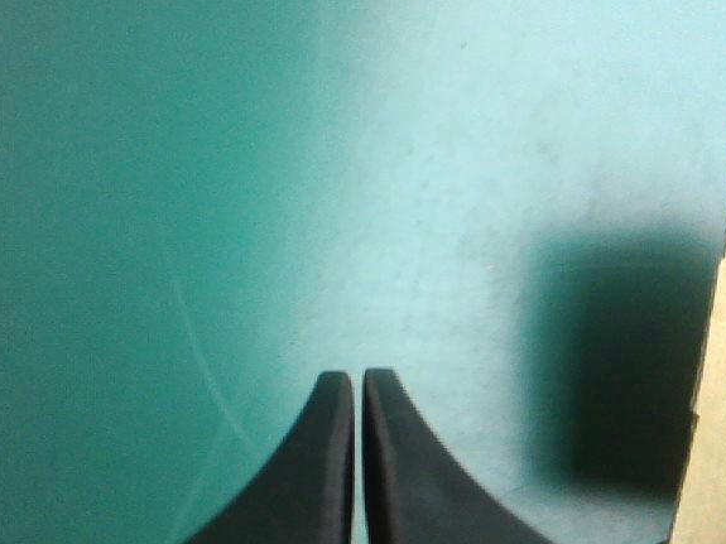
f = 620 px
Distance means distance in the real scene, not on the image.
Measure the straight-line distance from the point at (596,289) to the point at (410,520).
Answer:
Close to 10.5 in.
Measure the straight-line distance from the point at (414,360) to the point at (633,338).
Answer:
Close to 4.4 in.
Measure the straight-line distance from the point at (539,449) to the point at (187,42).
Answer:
Close to 9.9 in.
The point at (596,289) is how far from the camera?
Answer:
12.3 in, roughly.
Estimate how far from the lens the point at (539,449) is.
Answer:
The depth is 11.7 in.
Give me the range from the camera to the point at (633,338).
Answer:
Somewhere near 12.3 in.
